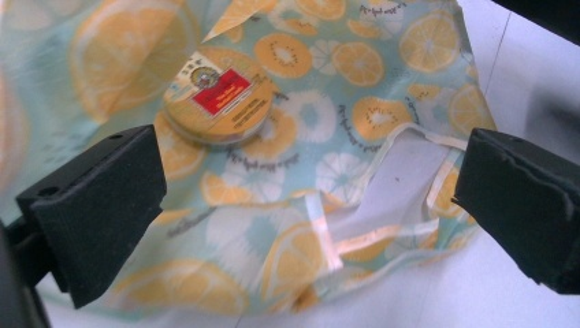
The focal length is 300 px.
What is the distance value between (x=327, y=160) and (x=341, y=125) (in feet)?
0.110

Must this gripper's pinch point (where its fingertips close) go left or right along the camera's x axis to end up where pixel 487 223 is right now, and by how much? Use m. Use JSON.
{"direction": "right", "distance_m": 0.048}

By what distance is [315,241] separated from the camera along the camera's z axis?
0.421ft

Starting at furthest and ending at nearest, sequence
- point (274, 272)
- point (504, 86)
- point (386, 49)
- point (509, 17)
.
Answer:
point (509, 17) > point (504, 86) > point (386, 49) > point (274, 272)

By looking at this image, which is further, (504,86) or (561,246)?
(504,86)

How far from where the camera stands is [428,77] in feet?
0.836

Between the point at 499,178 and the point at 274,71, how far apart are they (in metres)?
0.190

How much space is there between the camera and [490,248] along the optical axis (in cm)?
21.1

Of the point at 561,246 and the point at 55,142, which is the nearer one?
the point at 561,246

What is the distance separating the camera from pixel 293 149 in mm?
206

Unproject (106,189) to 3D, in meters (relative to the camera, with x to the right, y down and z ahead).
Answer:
(-0.041, 0.006, 0.065)

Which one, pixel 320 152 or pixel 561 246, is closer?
pixel 561 246

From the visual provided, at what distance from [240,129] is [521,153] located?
0.141 meters

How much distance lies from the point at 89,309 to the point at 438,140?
25.2 cm

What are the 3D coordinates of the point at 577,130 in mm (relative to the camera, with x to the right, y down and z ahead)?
(278, -33, 285)

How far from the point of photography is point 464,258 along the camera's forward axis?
203 millimetres

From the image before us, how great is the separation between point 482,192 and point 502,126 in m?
0.238

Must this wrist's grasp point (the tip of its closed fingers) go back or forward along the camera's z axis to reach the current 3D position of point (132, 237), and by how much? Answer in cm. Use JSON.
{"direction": "back", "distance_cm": 3.4}

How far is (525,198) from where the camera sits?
6.7 centimetres

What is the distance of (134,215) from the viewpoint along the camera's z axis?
7.5 cm

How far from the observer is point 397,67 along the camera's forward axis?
263mm

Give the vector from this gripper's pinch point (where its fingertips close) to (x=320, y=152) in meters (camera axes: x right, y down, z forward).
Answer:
(0.017, -0.004, 0.103)

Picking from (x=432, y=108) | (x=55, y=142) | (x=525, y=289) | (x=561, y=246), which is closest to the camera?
(x=561, y=246)

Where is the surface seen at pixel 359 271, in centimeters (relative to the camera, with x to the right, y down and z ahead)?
(4.3, 6.6, 18.2)

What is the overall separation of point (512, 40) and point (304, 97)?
0.890 ft

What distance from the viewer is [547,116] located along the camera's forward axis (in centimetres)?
28.5

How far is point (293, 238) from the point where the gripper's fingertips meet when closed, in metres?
0.043
